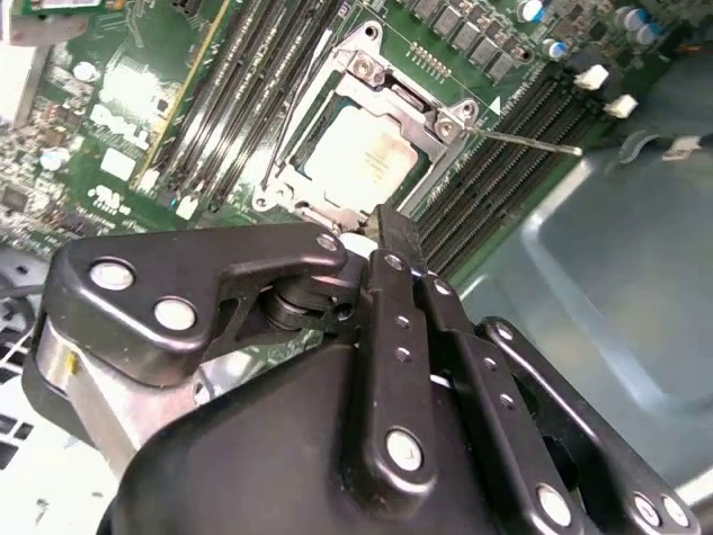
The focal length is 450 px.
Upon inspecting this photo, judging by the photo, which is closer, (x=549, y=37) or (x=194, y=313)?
(x=194, y=313)

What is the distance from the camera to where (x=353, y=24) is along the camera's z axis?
0.607ft

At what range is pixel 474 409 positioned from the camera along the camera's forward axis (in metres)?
0.08

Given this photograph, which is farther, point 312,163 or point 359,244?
point 312,163

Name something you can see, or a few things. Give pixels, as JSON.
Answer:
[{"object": "thin wire lever", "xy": [529, 142]}]

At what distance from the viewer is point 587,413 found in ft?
0.34

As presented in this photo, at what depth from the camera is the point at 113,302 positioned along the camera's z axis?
64mm

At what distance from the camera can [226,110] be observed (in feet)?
0.65

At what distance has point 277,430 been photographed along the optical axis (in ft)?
0.21

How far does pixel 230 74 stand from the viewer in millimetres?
190

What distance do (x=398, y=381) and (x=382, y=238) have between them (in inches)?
2.77

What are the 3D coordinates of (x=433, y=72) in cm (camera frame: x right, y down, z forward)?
(3.4, -8.6, 19.7)

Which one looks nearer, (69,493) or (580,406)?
(580,406)

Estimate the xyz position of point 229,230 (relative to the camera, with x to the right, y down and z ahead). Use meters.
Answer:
(-0.027, -0.008, 0.096)

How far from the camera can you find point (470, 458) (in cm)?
7.6

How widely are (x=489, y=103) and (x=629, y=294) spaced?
0.335 feet

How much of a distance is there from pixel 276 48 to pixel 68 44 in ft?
0.29

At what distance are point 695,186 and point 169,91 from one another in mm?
218
